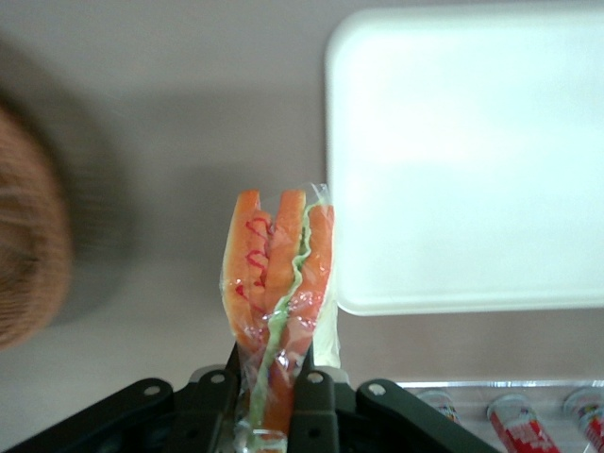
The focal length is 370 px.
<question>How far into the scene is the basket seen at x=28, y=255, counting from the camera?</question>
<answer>33.4 centimeters</answer>
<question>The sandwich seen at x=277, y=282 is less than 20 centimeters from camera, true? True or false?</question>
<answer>True</answer>
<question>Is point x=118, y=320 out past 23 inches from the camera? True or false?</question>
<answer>False</answer>
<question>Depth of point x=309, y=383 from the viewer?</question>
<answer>11.3 centimeters</answer>
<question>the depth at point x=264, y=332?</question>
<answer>13.0 centimeters</answer>
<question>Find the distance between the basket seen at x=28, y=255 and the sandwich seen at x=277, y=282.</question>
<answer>31.3 centimeters</answer>
